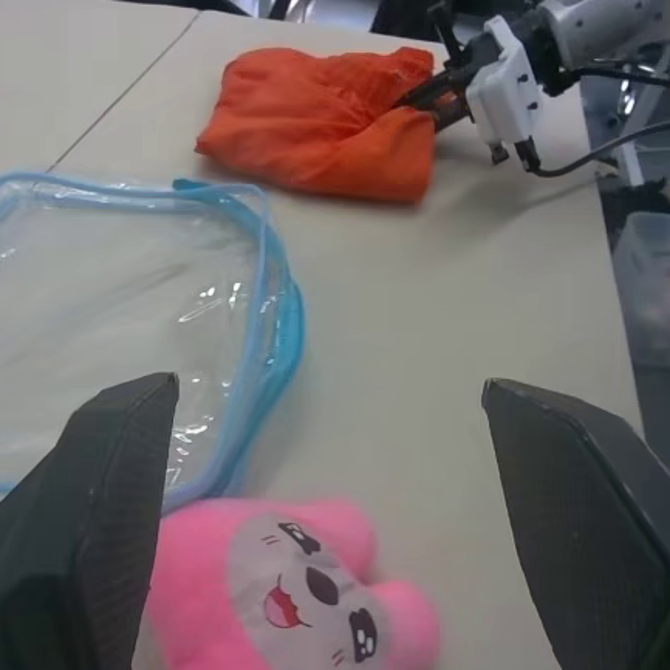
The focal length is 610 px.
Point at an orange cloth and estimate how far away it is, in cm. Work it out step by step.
Pixel: (302, 121)
Edges: (216, 106), (431, 127)
Apparent span = sqrt((431 - 216)^2 + (127 - 106)^2) = 216 px
Real span: about 17.0 cm
Depth = focal length * real span / apparent span = 610 * 17.0 / 216 = 48.0 cm
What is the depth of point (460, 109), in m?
0.439
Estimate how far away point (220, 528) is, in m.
0.220
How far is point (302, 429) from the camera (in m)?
0.283
